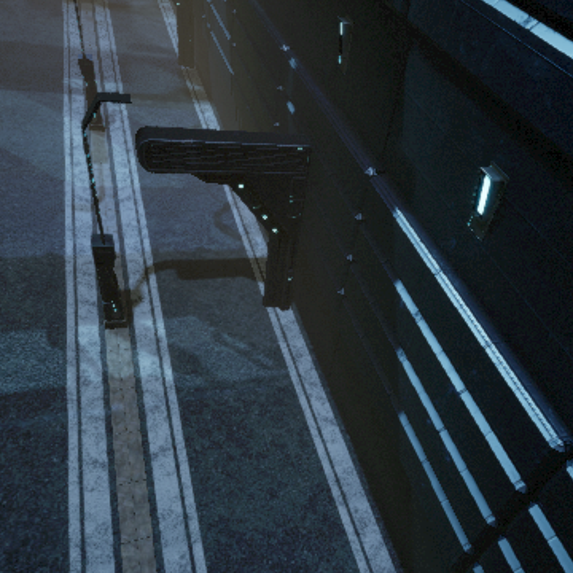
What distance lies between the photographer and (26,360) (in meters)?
12.9

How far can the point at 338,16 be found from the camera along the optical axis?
33.5ft

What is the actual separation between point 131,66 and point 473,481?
26132 mm

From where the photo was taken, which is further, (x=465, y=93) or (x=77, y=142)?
(x=77, y=142)

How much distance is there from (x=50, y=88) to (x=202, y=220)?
1058cm

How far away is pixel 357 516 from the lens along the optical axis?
1025 cm

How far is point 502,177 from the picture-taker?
6.04 m

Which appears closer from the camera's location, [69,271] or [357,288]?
[357,288]

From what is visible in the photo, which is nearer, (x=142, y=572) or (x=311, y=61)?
(x=142, y=572)

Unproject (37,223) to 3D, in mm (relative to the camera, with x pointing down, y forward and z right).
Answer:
(-1649, 16985, -7115)

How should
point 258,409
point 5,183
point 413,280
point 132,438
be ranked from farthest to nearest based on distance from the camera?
1. point 5,183
2. point 258,409
3. point 132,438
4. point 413,280

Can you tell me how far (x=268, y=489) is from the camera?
34.9ft

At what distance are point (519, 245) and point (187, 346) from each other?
31.8ft

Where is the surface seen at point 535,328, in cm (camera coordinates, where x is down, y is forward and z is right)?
(49, 556, 292)

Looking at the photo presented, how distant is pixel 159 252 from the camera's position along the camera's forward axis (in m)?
16.6

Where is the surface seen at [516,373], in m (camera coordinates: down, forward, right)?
(1.06, 5.79, 2.83)

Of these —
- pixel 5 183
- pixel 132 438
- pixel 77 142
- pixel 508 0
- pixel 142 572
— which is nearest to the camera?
pixel 508 0

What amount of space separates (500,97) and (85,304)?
11.9 m

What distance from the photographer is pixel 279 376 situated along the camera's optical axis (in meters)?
13.2

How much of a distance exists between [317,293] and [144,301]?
16.0 ft

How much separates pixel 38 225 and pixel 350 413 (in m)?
11.1

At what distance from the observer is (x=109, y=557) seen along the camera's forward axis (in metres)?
9.42

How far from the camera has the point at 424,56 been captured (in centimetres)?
770
